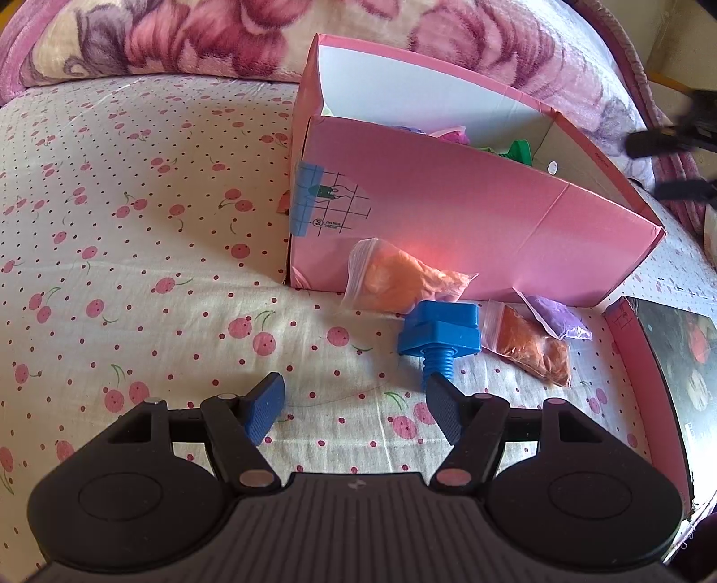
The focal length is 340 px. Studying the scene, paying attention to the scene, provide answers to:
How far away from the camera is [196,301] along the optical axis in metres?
0.174

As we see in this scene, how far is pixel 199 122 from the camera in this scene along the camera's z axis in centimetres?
29.3

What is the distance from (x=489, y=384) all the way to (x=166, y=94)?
48.4 centimetres

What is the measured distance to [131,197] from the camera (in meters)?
0.211

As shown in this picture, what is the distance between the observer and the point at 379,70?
0.257 m

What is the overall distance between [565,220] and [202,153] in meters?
0.291

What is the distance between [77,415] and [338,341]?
5.85 inches

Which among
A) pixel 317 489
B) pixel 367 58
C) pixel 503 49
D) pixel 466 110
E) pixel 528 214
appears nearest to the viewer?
pixel 317 489

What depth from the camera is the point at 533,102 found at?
0.285 meters

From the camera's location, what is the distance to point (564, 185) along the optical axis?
0.466 feet

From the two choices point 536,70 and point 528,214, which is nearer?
point 528,214

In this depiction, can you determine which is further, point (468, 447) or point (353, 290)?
point (353, 290)

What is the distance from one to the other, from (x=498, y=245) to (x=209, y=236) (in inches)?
7.13

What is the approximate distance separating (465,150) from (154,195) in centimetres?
22.3

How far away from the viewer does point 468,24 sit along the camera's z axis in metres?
0.320

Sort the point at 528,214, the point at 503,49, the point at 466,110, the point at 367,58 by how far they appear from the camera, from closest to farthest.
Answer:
the point at 528,214, the point at 367,58, the point at 466,110, the point at 503,49

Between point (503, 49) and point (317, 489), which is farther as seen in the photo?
point (503, 49)

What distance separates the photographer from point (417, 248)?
175 millimetres

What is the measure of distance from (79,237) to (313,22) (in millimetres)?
382

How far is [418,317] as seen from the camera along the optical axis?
17.3 centimetres

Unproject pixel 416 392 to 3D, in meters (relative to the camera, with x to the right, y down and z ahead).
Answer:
(0.032, 0.050, 0.172)

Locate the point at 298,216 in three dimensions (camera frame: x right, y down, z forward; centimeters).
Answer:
(-2.6, -3.8, 15.1)

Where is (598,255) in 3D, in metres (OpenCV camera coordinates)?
(0.174, -0.031, 0.192)
